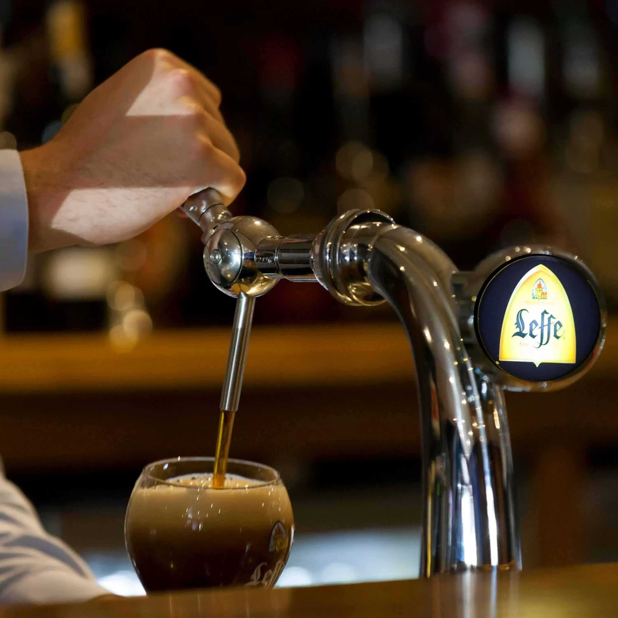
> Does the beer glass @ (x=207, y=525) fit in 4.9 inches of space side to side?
Yes
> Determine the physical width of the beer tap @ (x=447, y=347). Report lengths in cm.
About 22.8 centimeters
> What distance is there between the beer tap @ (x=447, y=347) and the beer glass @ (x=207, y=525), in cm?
About 20.7 centimeters
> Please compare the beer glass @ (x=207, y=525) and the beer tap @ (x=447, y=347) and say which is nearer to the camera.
The beer tap
